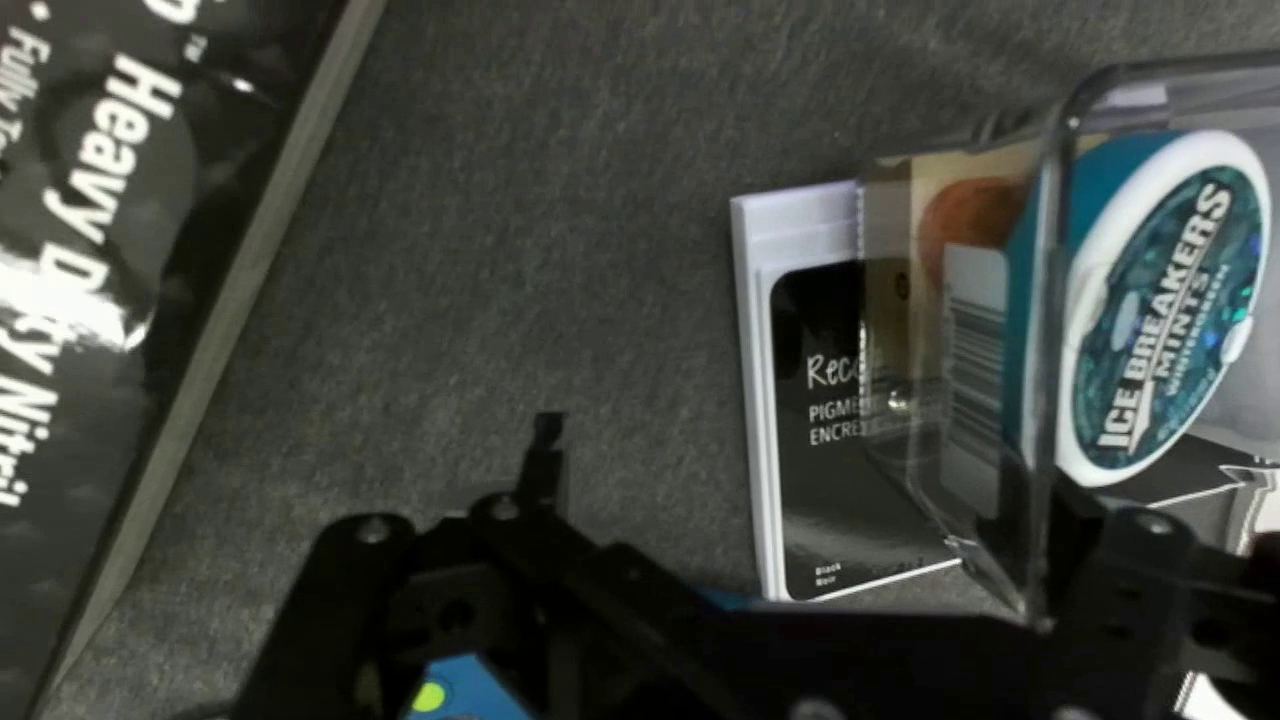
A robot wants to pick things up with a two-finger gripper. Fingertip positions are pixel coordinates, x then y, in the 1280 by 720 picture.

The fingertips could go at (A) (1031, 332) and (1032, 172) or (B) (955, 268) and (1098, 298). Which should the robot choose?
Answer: B

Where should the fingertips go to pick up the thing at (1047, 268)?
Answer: [[973, 281], [1083, 287]]

